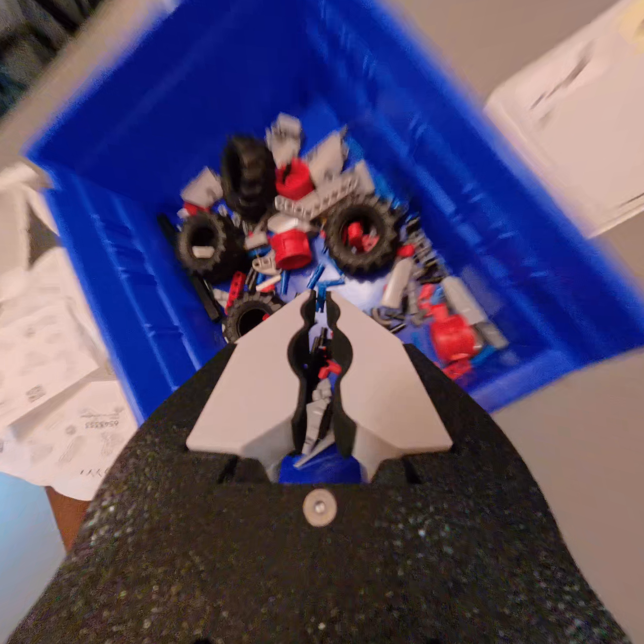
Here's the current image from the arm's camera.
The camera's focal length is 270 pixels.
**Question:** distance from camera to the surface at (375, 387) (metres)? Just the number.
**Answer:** 0.080

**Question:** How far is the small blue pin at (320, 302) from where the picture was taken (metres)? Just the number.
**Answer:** 0.131

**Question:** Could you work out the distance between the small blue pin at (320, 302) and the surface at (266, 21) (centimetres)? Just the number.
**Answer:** 19.8

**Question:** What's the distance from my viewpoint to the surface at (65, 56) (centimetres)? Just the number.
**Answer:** 32.8

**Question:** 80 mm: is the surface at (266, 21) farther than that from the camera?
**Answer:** yes

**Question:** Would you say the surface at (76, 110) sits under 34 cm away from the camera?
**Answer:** yes

